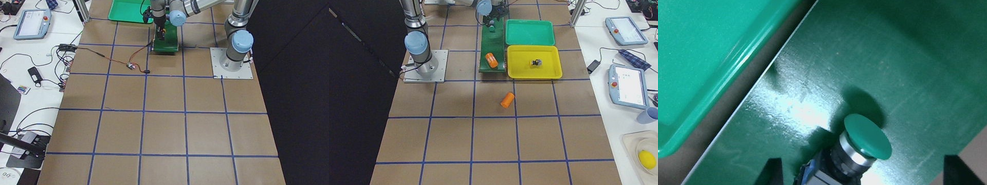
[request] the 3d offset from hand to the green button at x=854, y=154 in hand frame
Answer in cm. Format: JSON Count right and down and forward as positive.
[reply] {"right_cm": -0.4, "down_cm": -0.2, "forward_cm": 1.0}
